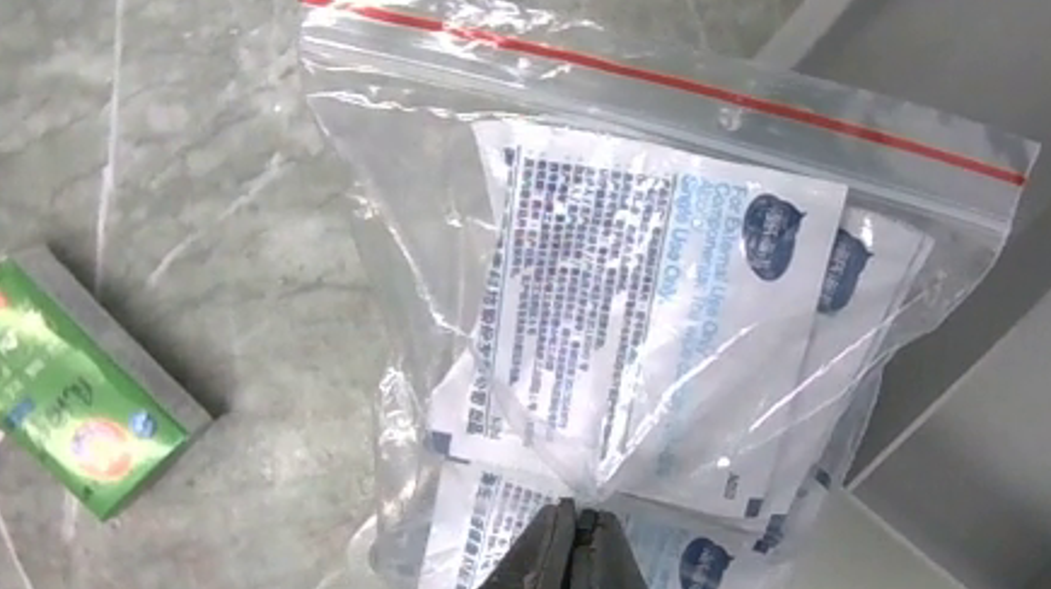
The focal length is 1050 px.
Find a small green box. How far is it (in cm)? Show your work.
Pixel: (30, 348)
Endpoints: (10, 434), (119, 327)
Size in pixels = √((119 - 10)² + (434 - 327)²) = 153 px
Physical size ≈ 3.5 cm
Depth = focal length × physical size / size in pixels = 1050 × 3.5 / 153 = 24.0 cm
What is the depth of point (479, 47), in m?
0.13
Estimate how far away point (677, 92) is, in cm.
12.8
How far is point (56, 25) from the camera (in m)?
0.23
